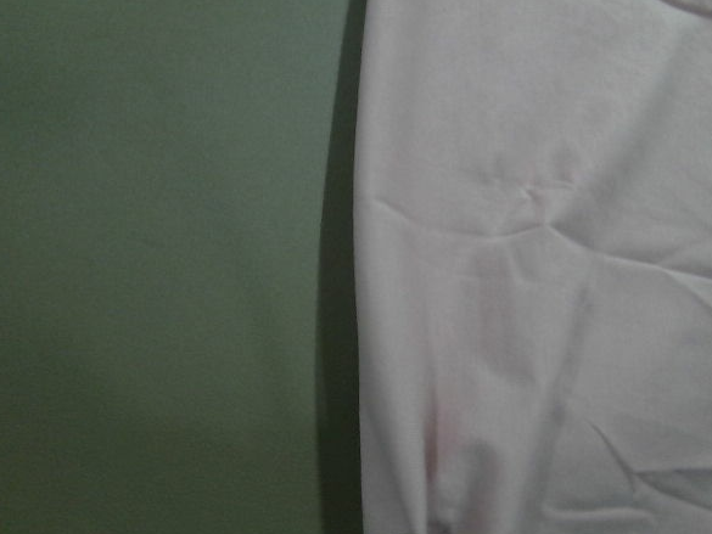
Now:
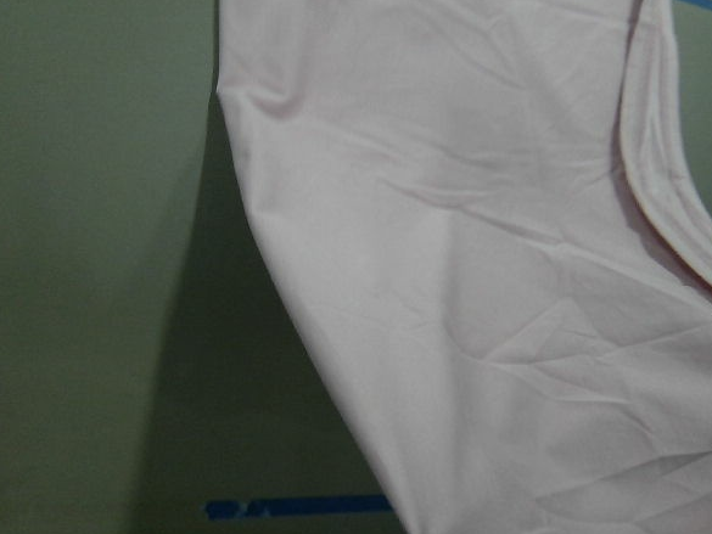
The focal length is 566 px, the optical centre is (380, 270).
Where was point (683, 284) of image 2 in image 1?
out of view
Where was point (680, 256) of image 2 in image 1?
out of view
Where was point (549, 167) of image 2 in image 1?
out of view
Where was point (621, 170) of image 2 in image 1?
out of view
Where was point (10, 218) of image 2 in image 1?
[27, 284]
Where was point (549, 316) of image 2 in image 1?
out of view
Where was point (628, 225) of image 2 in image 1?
out of view
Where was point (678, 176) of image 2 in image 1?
out of view
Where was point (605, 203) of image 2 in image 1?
out of view
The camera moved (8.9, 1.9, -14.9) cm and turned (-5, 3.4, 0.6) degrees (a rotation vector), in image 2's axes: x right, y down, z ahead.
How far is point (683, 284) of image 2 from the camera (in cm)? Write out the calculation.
Match in image 1: out of view, so can't triangulate
Estimated depth ≈ 40.9 cm
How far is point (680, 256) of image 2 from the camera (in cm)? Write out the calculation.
Match in image 1: out of view, so can't triangulate
Estimated depth ≈ 41.7 cm
